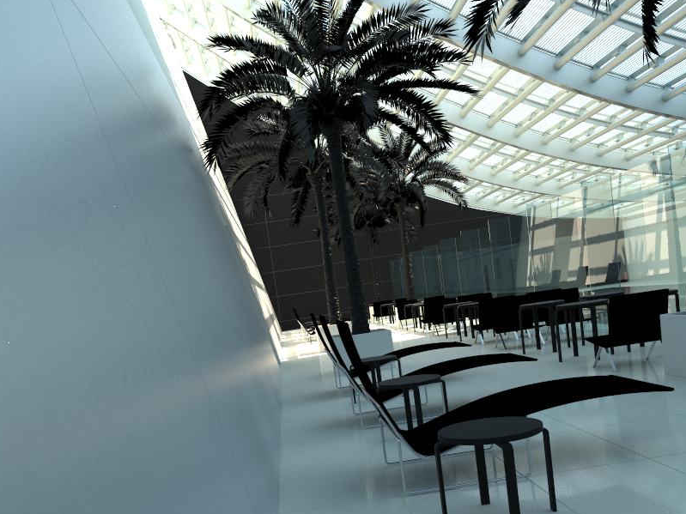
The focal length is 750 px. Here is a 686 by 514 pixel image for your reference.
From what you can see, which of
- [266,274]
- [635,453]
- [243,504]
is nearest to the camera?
[243,504]

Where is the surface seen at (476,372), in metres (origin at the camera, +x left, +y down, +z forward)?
(-1.88, 1.61, 10.42)

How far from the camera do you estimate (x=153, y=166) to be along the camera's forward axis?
5474 mm

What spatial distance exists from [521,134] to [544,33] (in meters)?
7.90

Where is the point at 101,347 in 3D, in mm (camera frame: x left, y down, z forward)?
(667, 248, 2040)

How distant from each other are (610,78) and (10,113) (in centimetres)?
1975

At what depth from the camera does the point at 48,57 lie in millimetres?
3072

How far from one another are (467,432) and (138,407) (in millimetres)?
2211

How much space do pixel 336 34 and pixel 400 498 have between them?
9716mm

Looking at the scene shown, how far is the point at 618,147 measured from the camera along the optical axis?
24760mm

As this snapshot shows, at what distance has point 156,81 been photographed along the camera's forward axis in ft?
34.5

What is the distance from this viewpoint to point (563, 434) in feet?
19.1

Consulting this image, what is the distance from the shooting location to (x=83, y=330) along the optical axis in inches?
76.2

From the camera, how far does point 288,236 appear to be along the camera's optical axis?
1490 inches

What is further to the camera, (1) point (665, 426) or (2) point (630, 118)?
(2) point (630, 118)

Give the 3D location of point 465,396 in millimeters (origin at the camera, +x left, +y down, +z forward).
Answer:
(-1404, 1575, 8452)

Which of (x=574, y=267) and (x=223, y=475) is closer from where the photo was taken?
(x=223, y=475)

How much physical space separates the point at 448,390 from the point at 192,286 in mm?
4903

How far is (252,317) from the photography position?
11.7 m

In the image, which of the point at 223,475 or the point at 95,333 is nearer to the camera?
the point at 95,333

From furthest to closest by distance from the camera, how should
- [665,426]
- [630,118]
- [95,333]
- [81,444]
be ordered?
1. [630,118]
2. [665,426]
3. [95,333]
4. [81,444]

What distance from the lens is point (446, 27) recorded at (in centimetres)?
1232

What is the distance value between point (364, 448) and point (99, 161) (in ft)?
12.6
